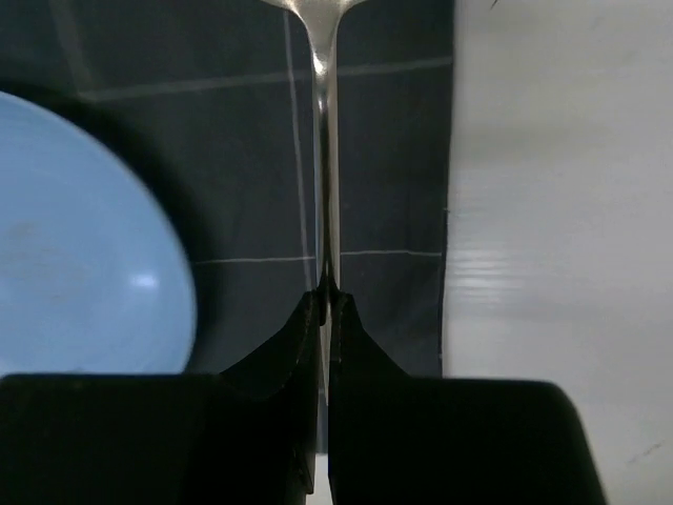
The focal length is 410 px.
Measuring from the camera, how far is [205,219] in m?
0.217

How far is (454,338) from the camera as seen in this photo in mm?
245

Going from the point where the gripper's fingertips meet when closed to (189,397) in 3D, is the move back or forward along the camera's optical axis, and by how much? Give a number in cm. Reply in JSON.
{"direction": "back", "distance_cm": 11.7}

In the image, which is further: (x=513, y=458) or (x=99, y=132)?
(x=99, y=132)

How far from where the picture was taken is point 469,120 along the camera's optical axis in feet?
0.655

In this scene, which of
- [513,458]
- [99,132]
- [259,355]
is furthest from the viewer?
[99,132]

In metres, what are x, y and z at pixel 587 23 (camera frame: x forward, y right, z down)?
(0.183, 0.108, -0.101)

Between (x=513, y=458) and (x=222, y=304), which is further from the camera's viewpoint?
(x=222, y=304)

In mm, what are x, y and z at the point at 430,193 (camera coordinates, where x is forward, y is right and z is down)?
(206, 42, -28)

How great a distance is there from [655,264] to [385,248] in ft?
0.492

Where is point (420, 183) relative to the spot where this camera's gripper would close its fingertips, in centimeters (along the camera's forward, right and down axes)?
(5.6, 4.3, -5.2)

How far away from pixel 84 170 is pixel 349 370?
19.3 centimetres

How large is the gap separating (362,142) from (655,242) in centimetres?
16.7

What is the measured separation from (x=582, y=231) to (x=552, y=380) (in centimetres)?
9.8

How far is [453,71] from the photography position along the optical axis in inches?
7.36

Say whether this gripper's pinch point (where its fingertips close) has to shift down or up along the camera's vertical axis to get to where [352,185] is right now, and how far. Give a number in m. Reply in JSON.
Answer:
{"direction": "up", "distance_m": 0.051}

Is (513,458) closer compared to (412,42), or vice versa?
(513,458)

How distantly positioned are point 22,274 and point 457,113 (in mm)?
254

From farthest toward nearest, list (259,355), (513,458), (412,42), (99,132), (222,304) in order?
(222,304)
(99,132)
(412,42)
(259,355)
(513,458)

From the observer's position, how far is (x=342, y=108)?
0.638 feet

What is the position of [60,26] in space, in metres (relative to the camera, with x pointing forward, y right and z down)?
(0.183, -0.128, -0.100)

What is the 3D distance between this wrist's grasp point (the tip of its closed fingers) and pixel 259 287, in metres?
0.093

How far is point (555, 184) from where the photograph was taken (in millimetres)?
210

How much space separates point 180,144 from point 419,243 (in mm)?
130

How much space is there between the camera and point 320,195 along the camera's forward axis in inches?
8.20

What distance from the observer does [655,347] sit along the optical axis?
244mm

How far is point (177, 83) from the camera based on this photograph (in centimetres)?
19.2
